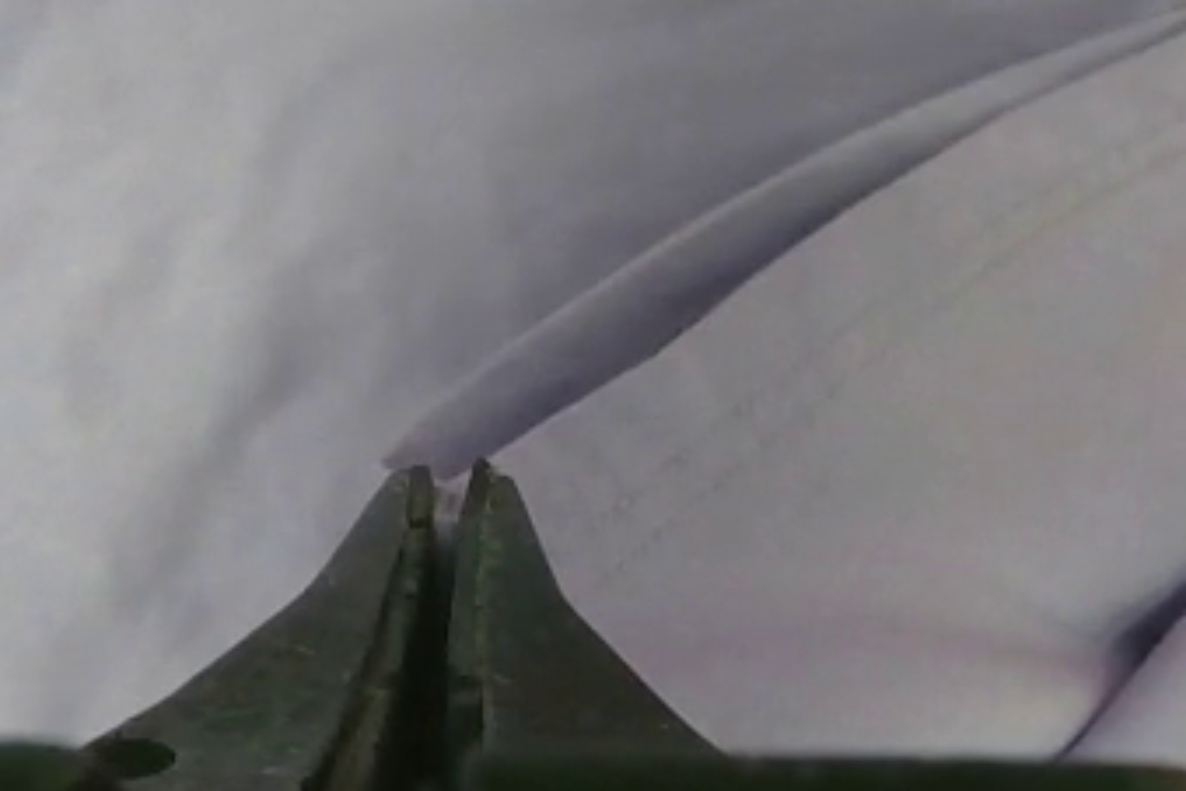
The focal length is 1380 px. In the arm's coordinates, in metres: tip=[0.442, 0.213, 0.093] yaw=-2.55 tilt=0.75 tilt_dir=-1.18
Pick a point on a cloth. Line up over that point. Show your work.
Cloth: pixel (64, 40)
Going straight down, the gripper lands at: (386, 386)
Offset right in the picture ~ -0.048 m
Offset up in the picture ~ 0.054 m
Picture right, in the arm's axes = (cos(yaw), sin(yaw)) = (cos(-2.55), sin(-2.55)) = (-0.830, -0.558)
Picture up, in the arm's axes = (-sin(yaw), cos(yaw)) = (0.558, -0.830)
Move = offset right * picture right + offset up * picture up = -0.048 * (-0.830, -0.558) + 0.054 * (0.558, -0.830) = (0.070, -0.018) m
Goal = tip + move = (0.442, 0.213) + (0.070, -0.018) = (0.512, 0.195) m
Length of the move = sqrt(0.070**2 + (-0.018)**2) = 0.072 m
Lined up before moving (within 0.02 m)? 0.072 >= 0.02, so no
